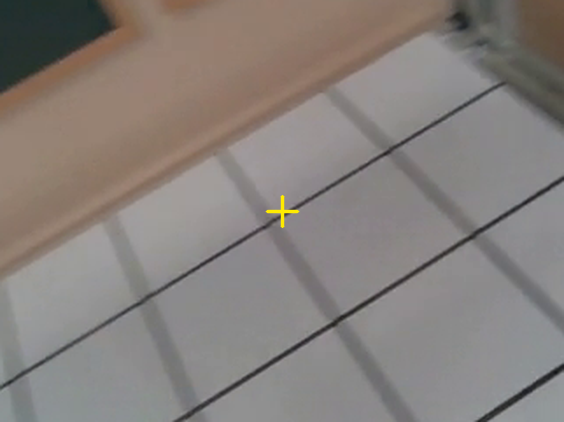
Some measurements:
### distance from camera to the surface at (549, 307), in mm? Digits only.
371

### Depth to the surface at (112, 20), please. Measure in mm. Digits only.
493

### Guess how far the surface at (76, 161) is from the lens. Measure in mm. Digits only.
544

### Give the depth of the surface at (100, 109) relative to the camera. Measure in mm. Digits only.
527

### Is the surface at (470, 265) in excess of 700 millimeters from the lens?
No

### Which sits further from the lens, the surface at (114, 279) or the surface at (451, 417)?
surface at (114, 279)

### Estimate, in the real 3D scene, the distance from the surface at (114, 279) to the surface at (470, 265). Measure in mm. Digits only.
248

